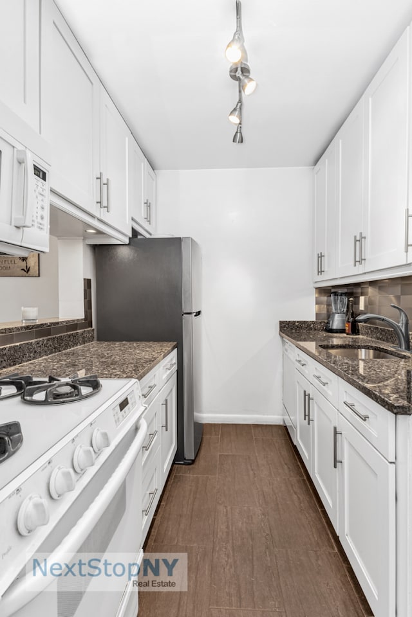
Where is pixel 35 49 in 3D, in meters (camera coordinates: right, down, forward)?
(-0.60, -0.92, 1.30)

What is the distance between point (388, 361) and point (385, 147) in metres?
1.03

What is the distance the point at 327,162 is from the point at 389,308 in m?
1.23

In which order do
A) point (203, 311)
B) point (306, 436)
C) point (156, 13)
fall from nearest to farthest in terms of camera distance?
point (156, 13) → point (306, 436) → point (203, 311)

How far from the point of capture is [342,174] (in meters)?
2.47

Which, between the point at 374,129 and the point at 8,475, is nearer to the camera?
the point at 8,475

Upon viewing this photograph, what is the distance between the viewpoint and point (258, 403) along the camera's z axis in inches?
134

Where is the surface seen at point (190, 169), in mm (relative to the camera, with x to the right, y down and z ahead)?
(-147, -1289, 3398)

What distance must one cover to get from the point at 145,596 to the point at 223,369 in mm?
2074

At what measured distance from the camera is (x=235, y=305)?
3.39 m

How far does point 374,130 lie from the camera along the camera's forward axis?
6.22 ft

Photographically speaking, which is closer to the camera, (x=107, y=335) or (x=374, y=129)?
(x=374, y=129)

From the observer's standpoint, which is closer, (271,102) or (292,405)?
(271,102)

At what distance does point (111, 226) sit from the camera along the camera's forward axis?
7.20 ft

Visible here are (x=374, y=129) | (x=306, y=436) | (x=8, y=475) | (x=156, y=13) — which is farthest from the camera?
(x=306, y=436)

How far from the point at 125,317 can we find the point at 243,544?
1546 millimetres

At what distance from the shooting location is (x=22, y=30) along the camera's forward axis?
1.22 meters

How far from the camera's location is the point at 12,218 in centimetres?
106

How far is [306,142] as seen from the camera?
2.80m

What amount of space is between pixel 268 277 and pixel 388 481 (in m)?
2.43

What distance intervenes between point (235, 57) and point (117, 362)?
1396mm

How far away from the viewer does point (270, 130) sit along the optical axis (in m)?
2.58

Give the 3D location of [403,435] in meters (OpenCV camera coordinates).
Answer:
(0.58, 0.37, 1.07)
